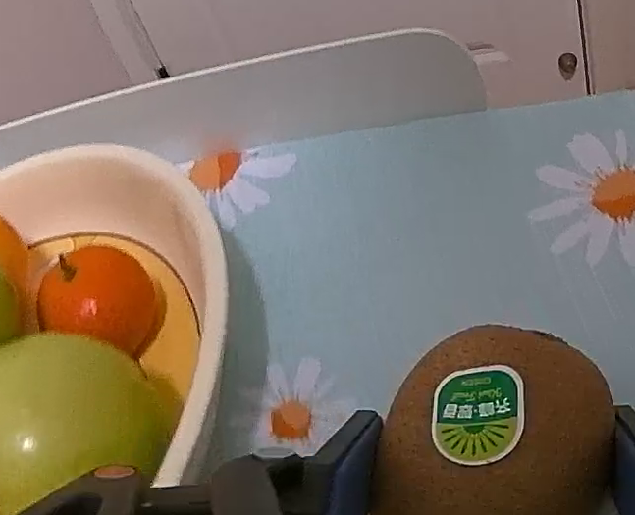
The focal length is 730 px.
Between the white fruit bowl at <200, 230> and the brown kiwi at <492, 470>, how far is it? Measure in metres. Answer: About 0.111 meters.
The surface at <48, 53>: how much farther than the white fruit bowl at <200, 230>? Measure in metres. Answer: About 0.916 meters.
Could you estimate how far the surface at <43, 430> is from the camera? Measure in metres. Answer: Roughly 0.153 meters.
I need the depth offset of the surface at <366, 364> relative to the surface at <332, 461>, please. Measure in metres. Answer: 0.079 meters more distance.
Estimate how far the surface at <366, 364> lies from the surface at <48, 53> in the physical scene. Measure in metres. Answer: It comes to 1.092 meters.
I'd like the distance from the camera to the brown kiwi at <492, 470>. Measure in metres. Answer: The depth is 0.123 meters.
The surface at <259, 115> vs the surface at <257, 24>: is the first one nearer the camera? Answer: yep
